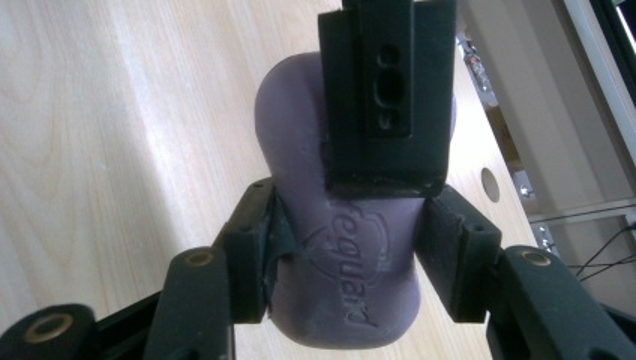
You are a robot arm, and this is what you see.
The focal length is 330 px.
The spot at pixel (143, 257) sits 15.9 centimeters from the camera.
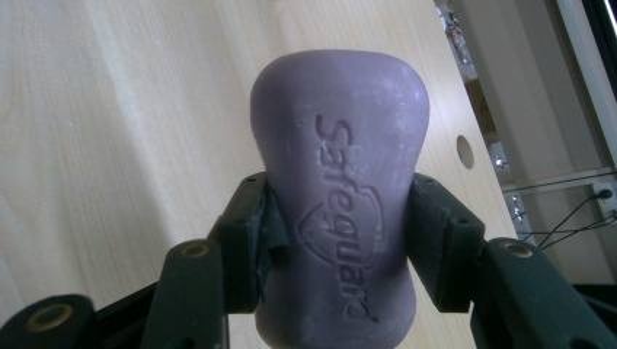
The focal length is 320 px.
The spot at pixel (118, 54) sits 17.4 centimeters from the camera.
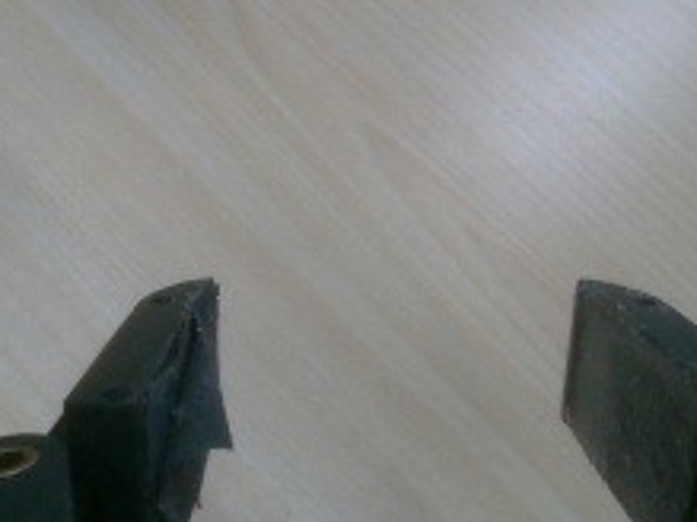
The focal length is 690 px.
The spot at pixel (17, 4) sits 22.5 centimeters from the camera.
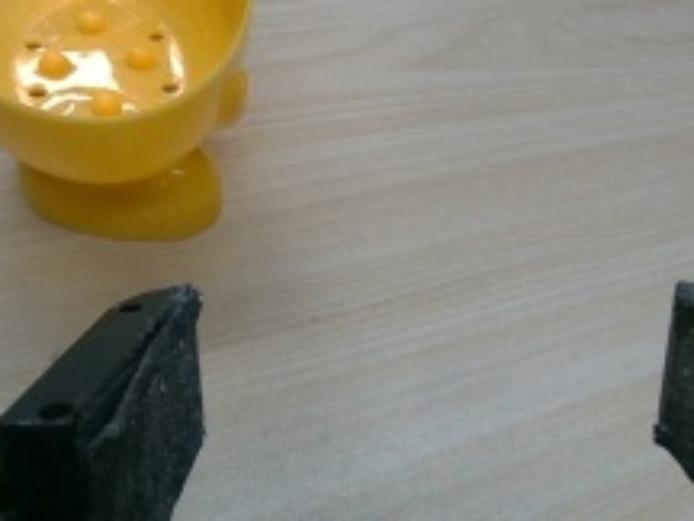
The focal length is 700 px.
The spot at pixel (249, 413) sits 15.3 centimeters from the camera.
